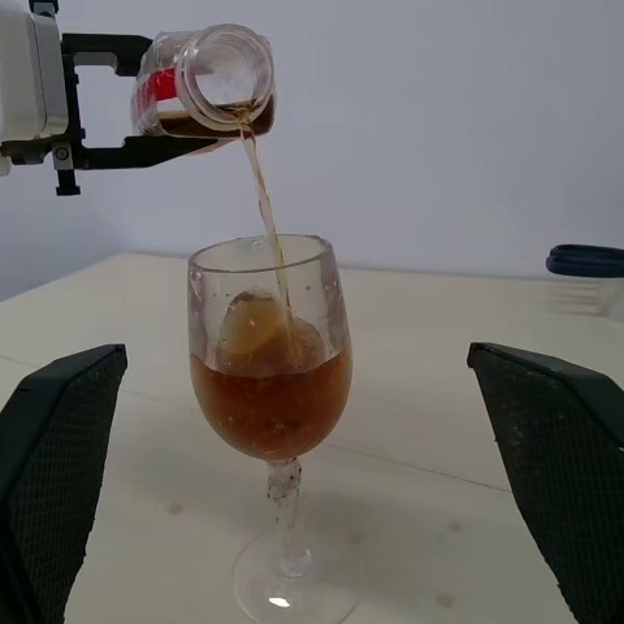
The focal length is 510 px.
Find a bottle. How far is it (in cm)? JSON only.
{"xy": [204, 81], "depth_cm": 19.8}
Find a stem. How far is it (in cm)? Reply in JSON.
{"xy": [285, 473], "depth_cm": 25.3}
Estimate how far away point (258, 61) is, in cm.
19.9
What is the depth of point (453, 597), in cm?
24.4
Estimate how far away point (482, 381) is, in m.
0.098
